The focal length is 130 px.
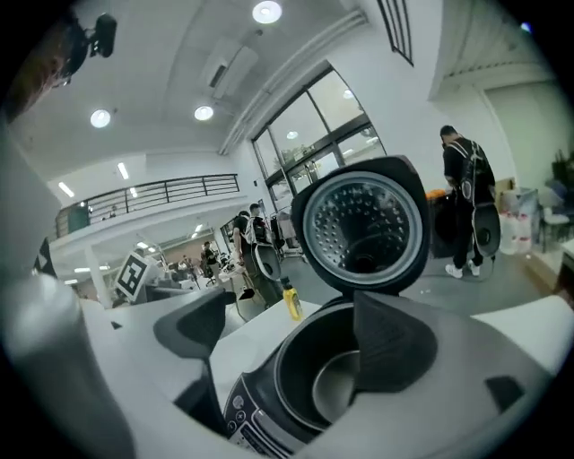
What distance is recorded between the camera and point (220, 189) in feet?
15.200

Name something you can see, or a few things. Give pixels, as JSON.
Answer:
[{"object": "pot", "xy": [327, 385]}]

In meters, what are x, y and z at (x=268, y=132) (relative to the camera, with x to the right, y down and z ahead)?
(-0.633, -3.112, 3.922)

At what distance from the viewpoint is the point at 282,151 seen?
3.841 meters

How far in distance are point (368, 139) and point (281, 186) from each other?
9.189ft

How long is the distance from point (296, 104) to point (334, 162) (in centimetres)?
209.9

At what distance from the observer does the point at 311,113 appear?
2857mm

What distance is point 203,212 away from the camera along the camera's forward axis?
4.014m

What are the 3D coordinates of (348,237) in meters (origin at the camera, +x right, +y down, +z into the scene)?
(0.125, 0.023, 0.264)

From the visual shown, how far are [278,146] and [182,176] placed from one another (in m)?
3.382

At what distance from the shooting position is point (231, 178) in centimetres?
509.3

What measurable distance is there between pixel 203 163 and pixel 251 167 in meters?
1.928

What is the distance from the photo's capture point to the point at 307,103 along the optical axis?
2826 millimetres

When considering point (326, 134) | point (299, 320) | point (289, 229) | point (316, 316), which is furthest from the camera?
point (289, 229)

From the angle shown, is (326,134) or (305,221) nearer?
(305,221)

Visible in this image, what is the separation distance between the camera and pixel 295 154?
11.772 feet

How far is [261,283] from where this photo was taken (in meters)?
1.658

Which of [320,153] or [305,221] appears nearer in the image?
[305,221]
